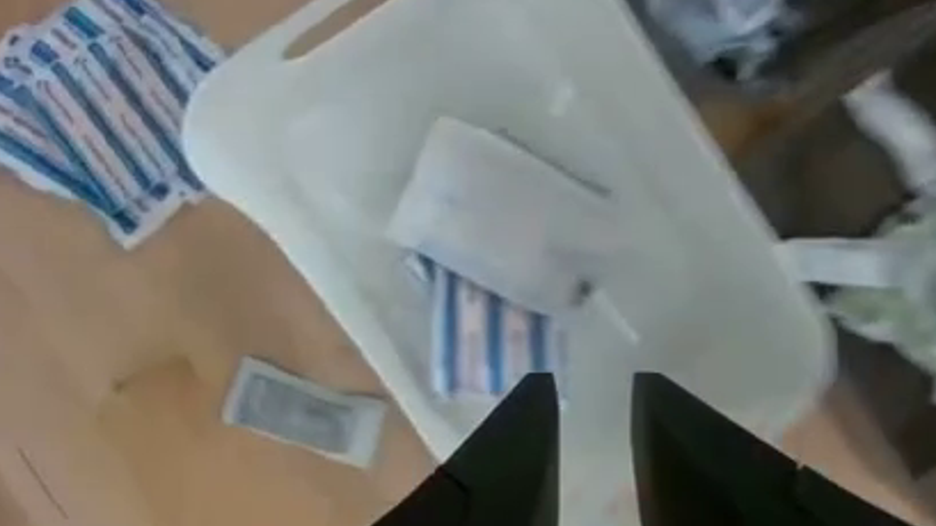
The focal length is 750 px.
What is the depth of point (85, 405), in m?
0.302
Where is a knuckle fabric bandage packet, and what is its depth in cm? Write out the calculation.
Location: (69, 117)
Opposite edges: (49, 190), (175, 17)
Size in the image = √((175 - 49)² + (190 - 17)²) = 214 px
Actual size ≈ 8.5 cm
Distance = focal length × actual size / size in the image = 750 × 8.5 / 214 = 29.8 cm
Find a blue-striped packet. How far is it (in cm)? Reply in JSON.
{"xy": [495, 339], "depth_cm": 30.1}
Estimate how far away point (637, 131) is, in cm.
28.5
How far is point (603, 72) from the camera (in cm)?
27.5
